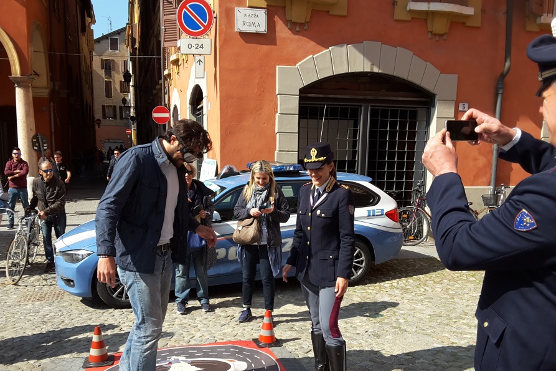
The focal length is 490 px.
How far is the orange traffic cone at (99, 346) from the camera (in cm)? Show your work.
Edges: (99, 325), (85, 368)
True span ≈ 40.5 cm
Span in the image = sqrt((99 - 85)^2 + (368 - 325)^2) = 45 px
Distance = focal length * true span / span in the image = 490 * 40.5 / 45 = 441.0 cm
